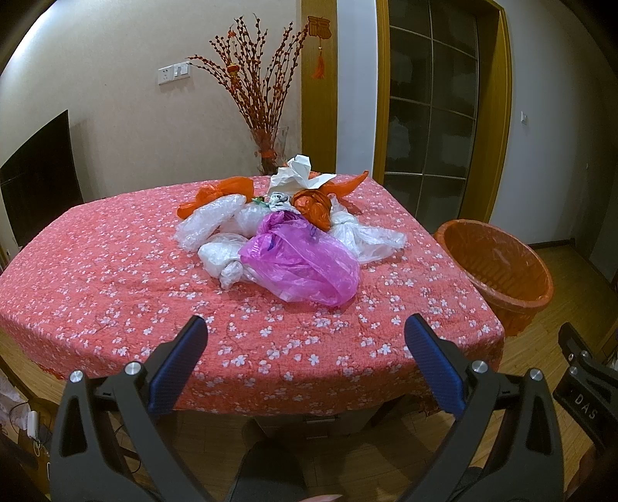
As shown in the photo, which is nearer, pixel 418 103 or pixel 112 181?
pixel 112 181

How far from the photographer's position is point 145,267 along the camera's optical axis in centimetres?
29.8

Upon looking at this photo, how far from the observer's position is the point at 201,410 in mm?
204

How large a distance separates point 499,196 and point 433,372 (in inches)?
75.50

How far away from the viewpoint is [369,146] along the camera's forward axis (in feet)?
3.485

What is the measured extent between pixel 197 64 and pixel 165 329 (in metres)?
1.123

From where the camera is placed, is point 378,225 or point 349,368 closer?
point 349,368

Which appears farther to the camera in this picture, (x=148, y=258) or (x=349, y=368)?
(x=148, y=258)

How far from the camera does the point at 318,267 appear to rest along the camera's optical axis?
0.805 feet

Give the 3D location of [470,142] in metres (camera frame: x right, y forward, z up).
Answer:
(1.245, 1.352, 0.840)

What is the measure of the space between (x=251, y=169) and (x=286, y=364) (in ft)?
3.471

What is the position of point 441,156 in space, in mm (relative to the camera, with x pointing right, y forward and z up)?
(960, 1408, 693)

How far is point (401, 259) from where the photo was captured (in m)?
0.319

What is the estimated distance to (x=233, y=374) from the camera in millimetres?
179

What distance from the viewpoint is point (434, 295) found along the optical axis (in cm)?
25.7

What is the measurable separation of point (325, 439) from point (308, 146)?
123.9cm

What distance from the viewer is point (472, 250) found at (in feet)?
1.576

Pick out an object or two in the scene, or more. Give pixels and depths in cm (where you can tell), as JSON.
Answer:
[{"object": "red flowered cloth", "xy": [97, 278]}, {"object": "purple plastic bag", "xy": [305, 267], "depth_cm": 24.9}]
